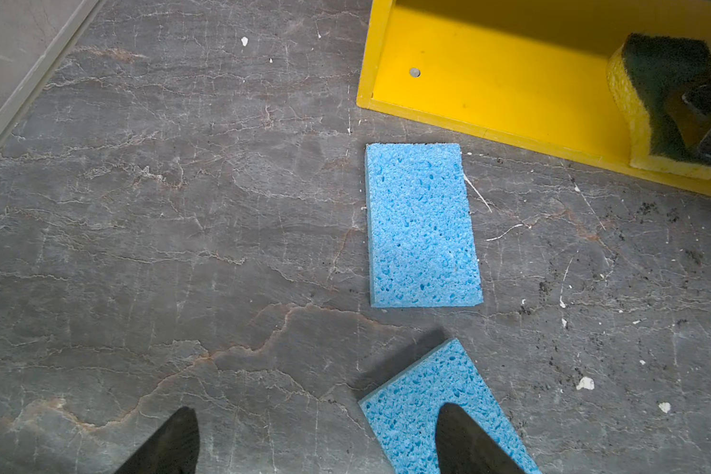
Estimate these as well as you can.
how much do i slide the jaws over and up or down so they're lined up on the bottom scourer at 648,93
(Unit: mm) right 262 mm; up 77 mm
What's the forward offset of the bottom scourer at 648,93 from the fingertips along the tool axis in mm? 207 mm
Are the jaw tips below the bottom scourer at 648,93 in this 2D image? yes
